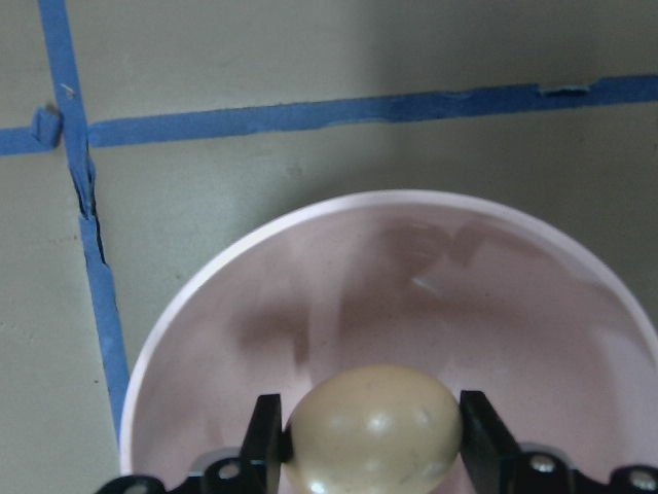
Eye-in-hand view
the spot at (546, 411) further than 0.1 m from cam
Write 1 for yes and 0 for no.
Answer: 1
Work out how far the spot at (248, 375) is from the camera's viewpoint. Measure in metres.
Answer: The depth is 0.178 m.
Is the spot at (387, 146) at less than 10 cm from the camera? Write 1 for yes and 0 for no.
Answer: 0
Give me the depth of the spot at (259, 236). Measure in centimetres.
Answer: Roughly 11.6 cm from the viewpoint.
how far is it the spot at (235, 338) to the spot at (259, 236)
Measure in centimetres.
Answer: That's roughly 6.5 cm.
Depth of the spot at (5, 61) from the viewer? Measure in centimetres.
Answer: Its depth is about 17.5 cm.
